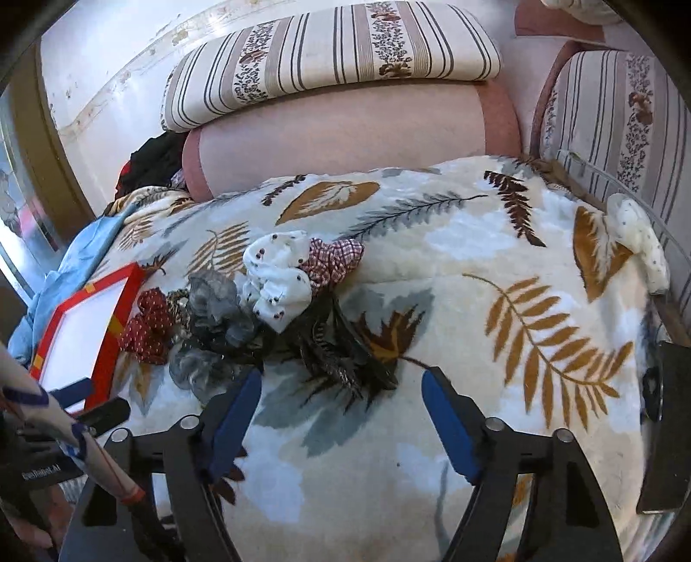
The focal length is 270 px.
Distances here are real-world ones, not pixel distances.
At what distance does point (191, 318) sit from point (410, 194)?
321 mm

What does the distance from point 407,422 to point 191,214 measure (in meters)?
0.548

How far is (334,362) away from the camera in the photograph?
7.22 inches

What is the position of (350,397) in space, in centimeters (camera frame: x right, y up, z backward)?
(0.7, -7.1, -18.1)

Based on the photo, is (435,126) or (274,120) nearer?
(435,126)

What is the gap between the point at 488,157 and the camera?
1.313ft

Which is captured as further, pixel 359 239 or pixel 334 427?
pixel 359 239

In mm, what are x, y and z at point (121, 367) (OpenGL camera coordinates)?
(-264, -83, -229)

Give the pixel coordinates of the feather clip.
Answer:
(341,359)

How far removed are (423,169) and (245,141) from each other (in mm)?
373

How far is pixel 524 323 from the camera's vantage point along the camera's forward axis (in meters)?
0.186

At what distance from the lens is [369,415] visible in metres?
0.168

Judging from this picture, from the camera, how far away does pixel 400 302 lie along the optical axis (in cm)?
23.0

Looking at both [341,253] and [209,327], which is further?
[341,253]

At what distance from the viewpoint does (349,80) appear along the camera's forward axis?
363mm

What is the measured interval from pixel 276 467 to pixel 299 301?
0.391ft

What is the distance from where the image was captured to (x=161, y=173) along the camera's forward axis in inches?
23.11

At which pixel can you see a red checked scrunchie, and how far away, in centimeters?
[333, 260], 23.0 centimeters

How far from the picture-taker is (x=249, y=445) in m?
0.161
